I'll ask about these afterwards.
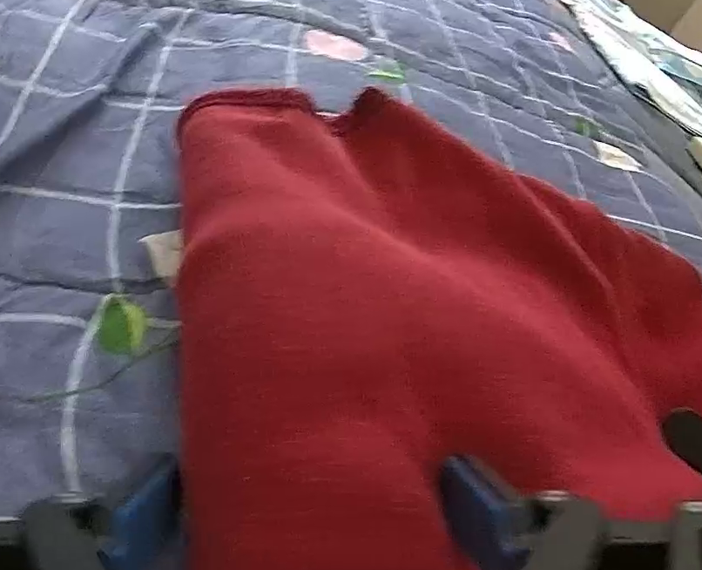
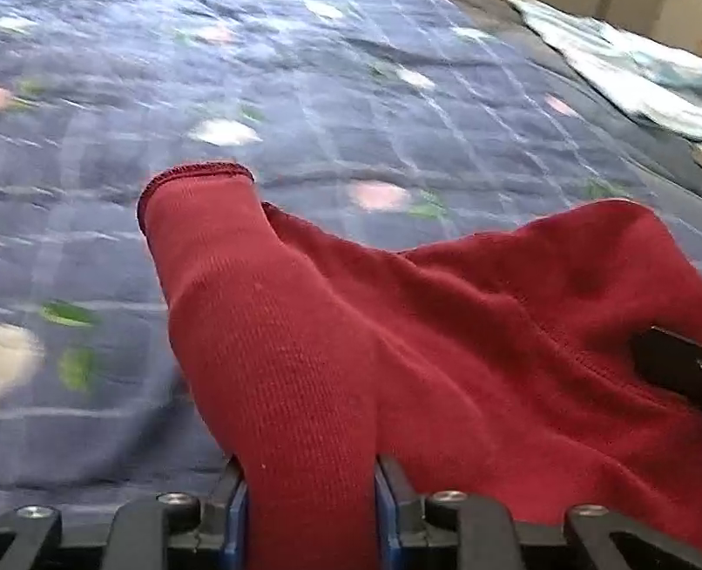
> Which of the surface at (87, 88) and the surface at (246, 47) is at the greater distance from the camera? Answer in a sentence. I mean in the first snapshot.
Measured from the camera, the farther of the surface at (87, 88) and the surface at (246, 47) is the surface at (246, 47).
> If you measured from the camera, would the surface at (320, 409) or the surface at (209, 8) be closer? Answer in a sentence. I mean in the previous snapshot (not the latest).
Between the surface at (209, 8) and the surface at (320, 409), the nearer to the camera turns out to be the surface at (320, 409).
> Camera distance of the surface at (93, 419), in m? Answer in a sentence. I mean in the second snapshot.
The surface at (93, 419) has a depth from the camera of 0.280m.
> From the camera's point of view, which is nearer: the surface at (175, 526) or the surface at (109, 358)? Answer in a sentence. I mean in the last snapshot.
Comparing the surface at (175, 526) with the surface at (109, 358), the nearer to the camera is the surface at (175, 526).
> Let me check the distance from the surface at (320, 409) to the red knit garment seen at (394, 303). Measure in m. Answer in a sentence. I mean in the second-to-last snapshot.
In the real scene, the surface at (320, 409) and the red knit garment seen at (394, 303) are separated by 0.037m, point to point.
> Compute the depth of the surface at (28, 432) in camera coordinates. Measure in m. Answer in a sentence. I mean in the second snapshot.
The surface at (28, 432) lies at roughly 0.264m from the camera.
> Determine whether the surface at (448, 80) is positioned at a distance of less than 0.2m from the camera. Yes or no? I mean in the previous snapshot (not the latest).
No.
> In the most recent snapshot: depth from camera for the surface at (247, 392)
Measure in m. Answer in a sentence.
Relative to the camera, the surface at (247, 392) sits at a depth of 0.145m.
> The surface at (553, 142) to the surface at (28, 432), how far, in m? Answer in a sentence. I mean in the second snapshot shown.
The surface at (553, 142) and the surface at (28, 432) are 0.548m apart.
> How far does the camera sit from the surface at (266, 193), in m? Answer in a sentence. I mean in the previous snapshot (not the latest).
The surface at (266, 193) appears at a camera distance of 0.190m.
